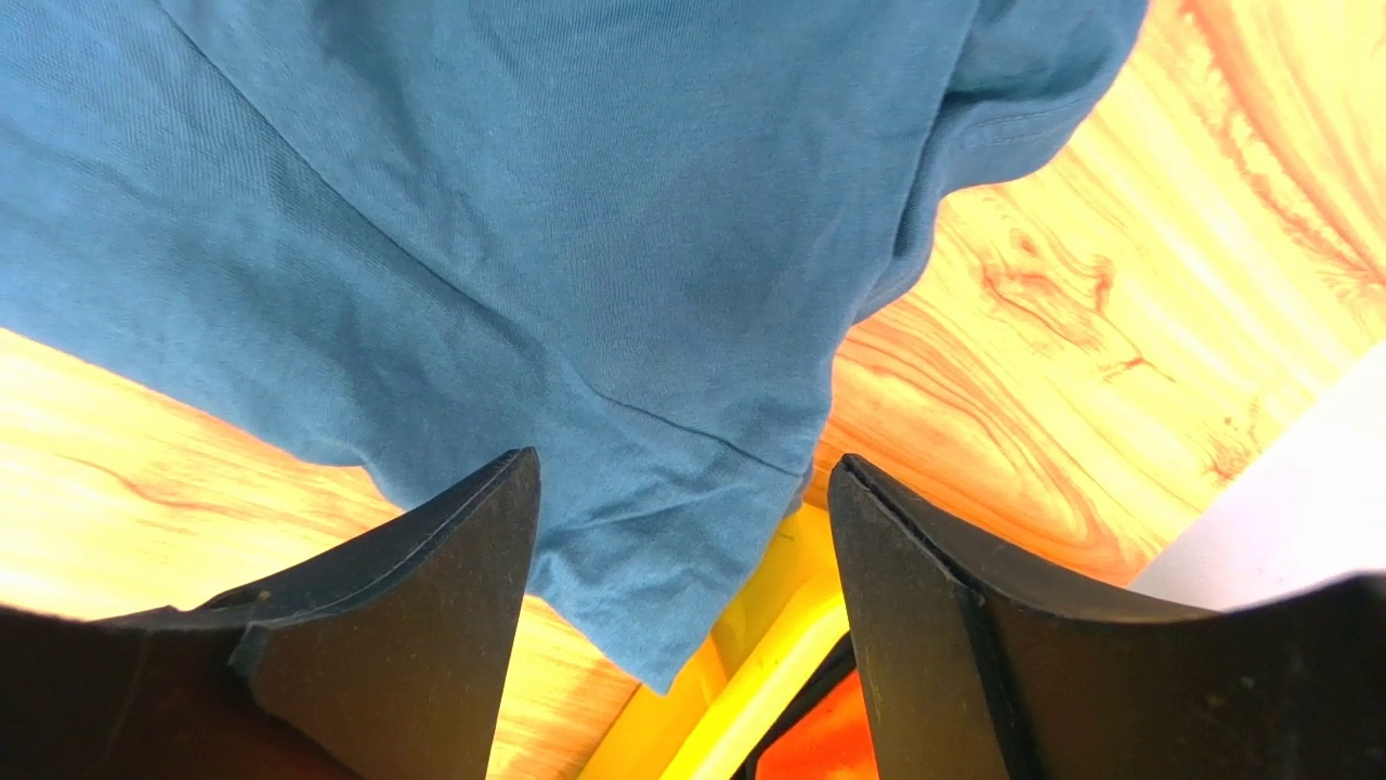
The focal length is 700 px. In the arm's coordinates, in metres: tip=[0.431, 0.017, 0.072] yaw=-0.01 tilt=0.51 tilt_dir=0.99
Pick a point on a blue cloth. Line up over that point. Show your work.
Blue cloth: pixel (455, 231)
Where the gripper would land: (635, 383)
Error right in the image ~ -0.040 m
Error up in the image ~ 0.042 m
Image right, in the arm's axes = (cos(yaw), sin(yaw)) = (cos(-0.01), sin(-0.01)) = (1.000, -0.010)
Image up, in the arm's axes = (-sin(yaw), cos(yaw)) = (0.010, 1.000)
Move = error right * image right + error up * image up = -0.040 * (1.000, -0.010) + 0.042 * (0.010, 1.000) = (-0.040, 0.042) m
Goal = tip + move = (0.431, 0.017) + (-0.040, 0.042) = (0.391, 0.059) m
Distance to move = sqrt((-0.040)**2 + 0.042**2) = 0.058 m
Lined up before the move (within 0.02 m)? 0.058 >= 0.02, so no
